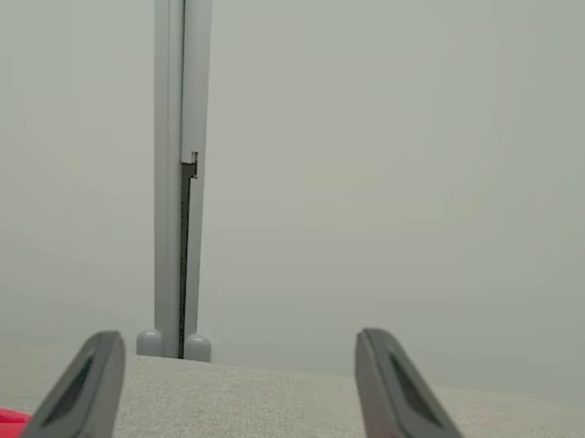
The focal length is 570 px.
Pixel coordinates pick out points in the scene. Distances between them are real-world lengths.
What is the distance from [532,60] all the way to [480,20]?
79 mm

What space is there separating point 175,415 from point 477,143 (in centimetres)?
54.6

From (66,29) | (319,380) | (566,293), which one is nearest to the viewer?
(319,380)

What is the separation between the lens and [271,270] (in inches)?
32.00

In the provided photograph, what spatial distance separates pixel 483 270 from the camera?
80.8 centimetres

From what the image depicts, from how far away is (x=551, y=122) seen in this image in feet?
2.510

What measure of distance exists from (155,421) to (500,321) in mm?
589

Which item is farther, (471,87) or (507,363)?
(507,363)

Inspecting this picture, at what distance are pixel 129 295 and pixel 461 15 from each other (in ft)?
1.853

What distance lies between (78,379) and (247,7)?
70.7 centimetres

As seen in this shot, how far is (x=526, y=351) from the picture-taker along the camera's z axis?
0.835 metres

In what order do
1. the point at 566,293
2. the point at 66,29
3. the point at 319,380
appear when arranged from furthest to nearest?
1. the point at 566,293
2. the point at 66,29
3. the point at 319,380

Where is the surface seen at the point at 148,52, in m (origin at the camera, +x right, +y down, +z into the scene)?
(-0.185, -0.209, 0.747)

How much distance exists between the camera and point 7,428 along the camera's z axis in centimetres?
25.6

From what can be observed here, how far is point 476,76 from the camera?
754 mm

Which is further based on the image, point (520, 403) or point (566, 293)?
point (566, 293)

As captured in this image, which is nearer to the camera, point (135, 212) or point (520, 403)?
point (520, 403)

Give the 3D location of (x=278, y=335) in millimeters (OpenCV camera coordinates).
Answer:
(-21, 172, 835)

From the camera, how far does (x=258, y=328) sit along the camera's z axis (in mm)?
833

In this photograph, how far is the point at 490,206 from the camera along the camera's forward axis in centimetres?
78.9

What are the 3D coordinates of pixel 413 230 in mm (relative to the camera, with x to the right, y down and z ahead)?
(160, 19, 797)

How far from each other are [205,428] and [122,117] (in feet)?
1.653

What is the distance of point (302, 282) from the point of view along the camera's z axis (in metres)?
0.816
